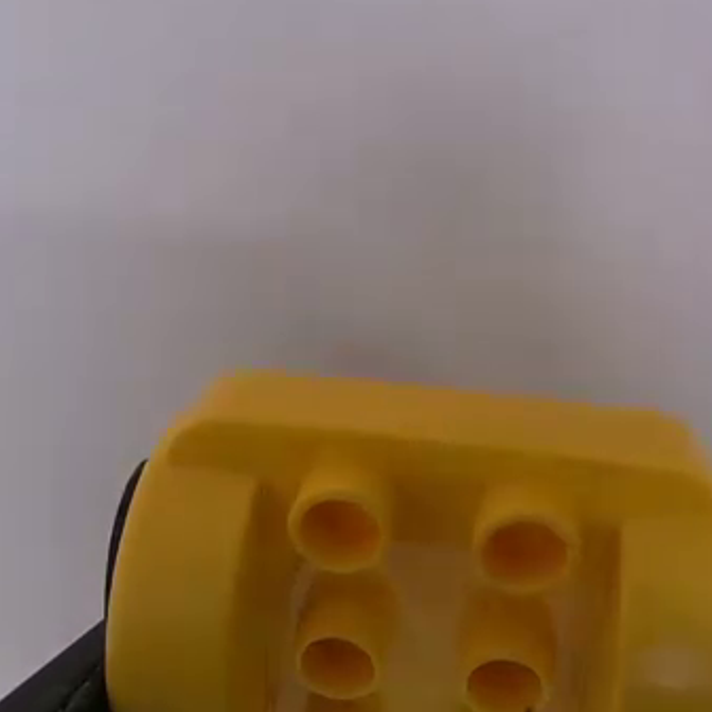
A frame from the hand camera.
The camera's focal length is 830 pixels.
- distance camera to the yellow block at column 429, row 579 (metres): 0.073
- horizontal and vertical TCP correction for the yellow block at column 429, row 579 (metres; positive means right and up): (0.002, 0.022)
